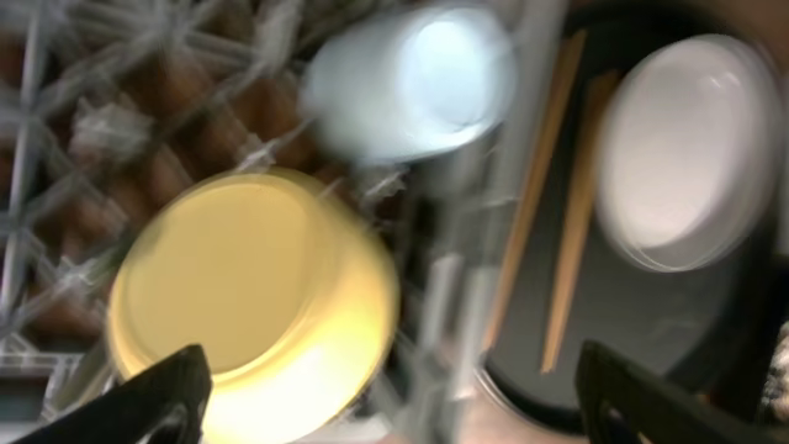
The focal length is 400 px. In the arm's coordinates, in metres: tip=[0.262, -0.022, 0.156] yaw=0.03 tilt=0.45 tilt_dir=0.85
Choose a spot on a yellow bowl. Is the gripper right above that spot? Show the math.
Yellow bowl: at (255, 278)
Spot straight below the gripper: (342, 291)
Gap right in the image ≈ -0.032 m
Gap up in the image ≈ 0.005 m
Image right, in the arm's axes = (cos(yaw), sin(yaw)) = (cos(0.03), sin(0.03)) = (1.000, 0.030)
Image up, in the arm's axes = (-sin(yaw), cos(yaw)) = (-0.030, 1.000)
Move = gap right * image right + gap up * image up = -0.032 * (1.000, 0.030) + 0.005 * (-0.030, 1.000) = (-0.032, 0.004) m
New position = tip + move = (0.262, -0.022) + (-0.032, 0.004) = (0.230, -0.018) m
Length of the move = sqrt((-0.032)^2 + 0.004^2) = 0.032 m
Lined up (within 0.02 m)? 0.032 >= 0.02, so no
